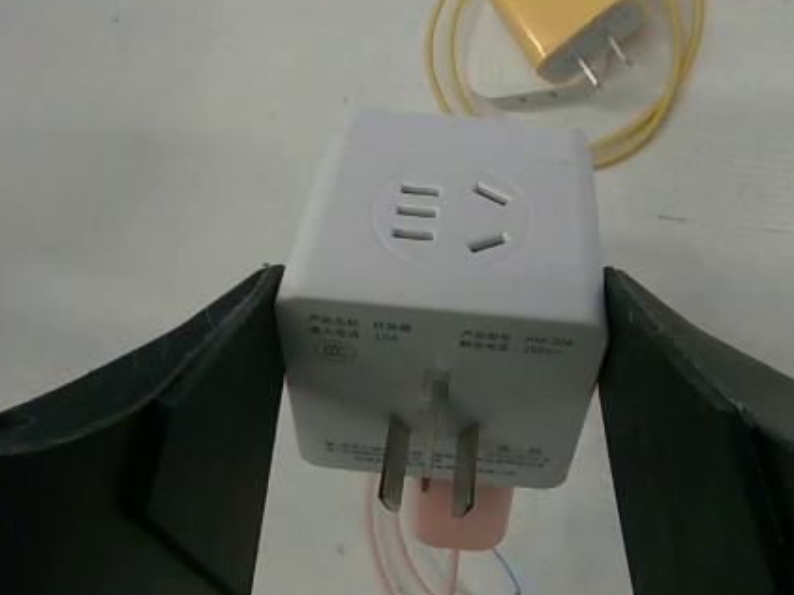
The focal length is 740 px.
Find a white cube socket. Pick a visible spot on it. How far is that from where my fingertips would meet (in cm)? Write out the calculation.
Where the fingertips would meet: pixel (441, 288), depth ≈ 14.9 cm
White cube socket: pixel (442, 282), depth ≈ 12.9 cm
Ahead = object depth − fingertip depth = 12.9 − 14.9 = -2.0 cm
Right of the fingertips ≈ 0.0 cm
Down from the fingertips ≈ -0.3 cm
Distance = √(ahead² + right² + down²) = √((-2.0)² + 0.0² + (-0.3)²) = 2.0 cm
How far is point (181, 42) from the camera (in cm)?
40.5
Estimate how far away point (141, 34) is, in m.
0.423
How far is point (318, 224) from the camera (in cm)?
13.9
